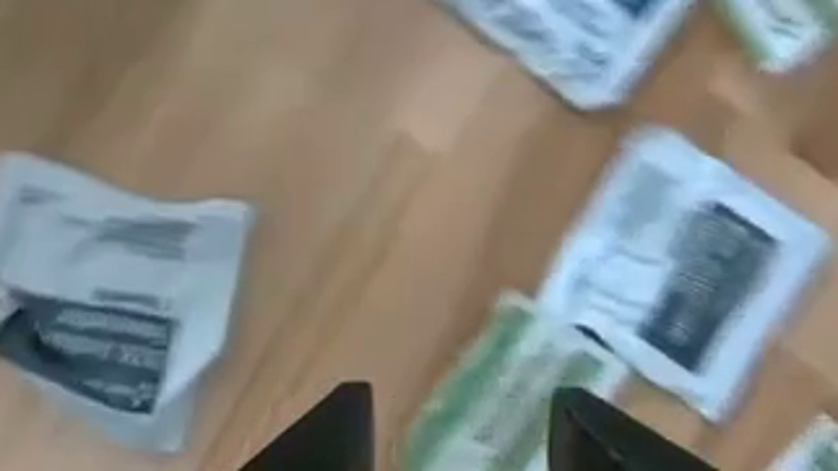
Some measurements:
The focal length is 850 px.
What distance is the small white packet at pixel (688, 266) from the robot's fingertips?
Around 10.3 cm, I'd say.
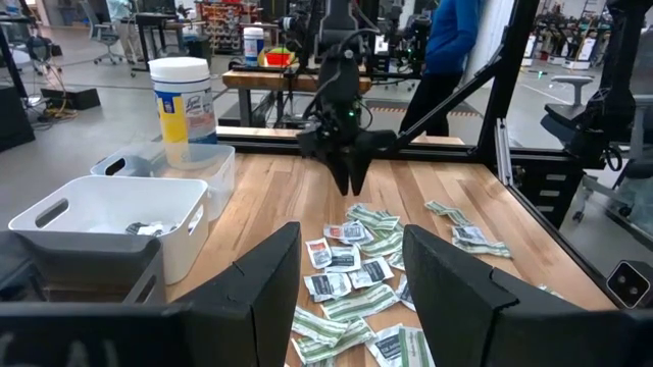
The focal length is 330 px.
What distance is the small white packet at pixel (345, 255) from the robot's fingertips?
Around 36.2 cm, I'd say.
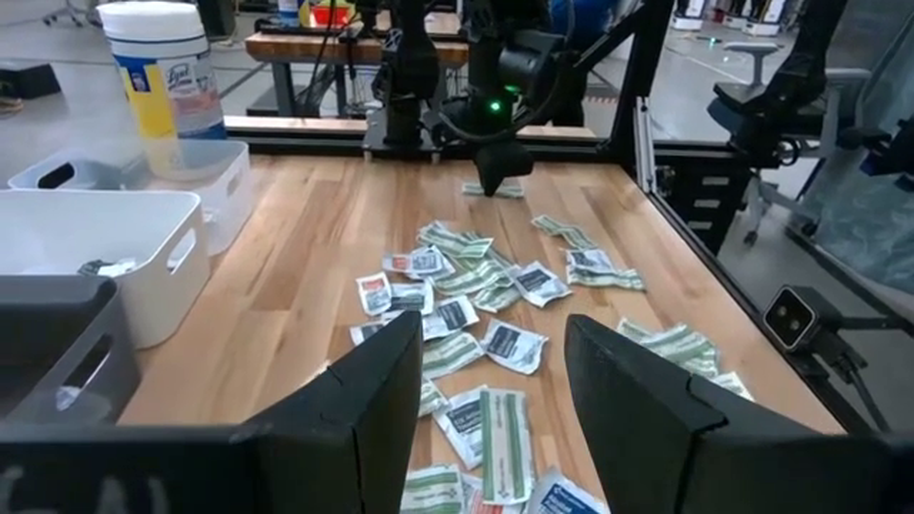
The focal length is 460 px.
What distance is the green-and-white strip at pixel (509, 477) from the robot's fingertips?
Around 22.8 cm, I'd say.
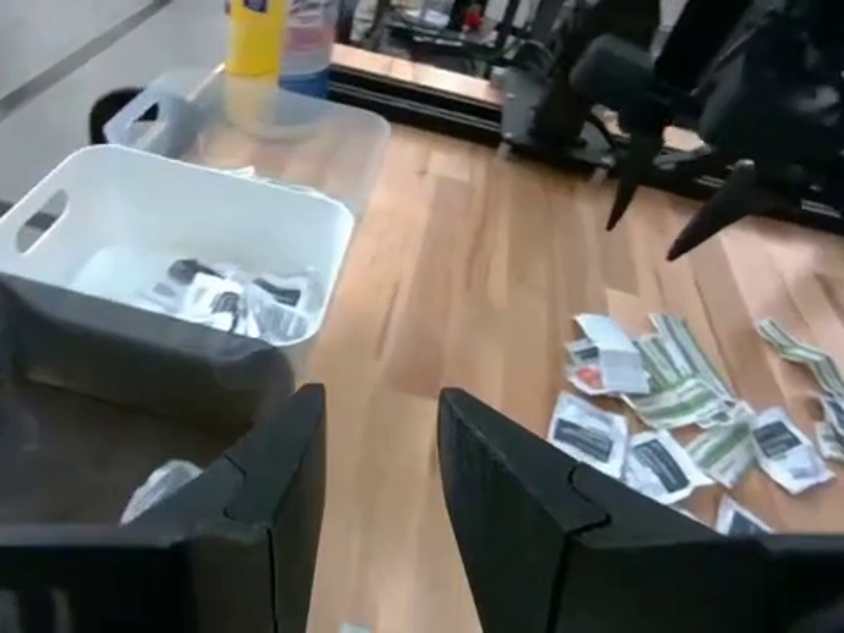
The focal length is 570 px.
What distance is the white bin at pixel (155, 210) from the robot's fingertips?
Around 34.9 cm, I'd say.
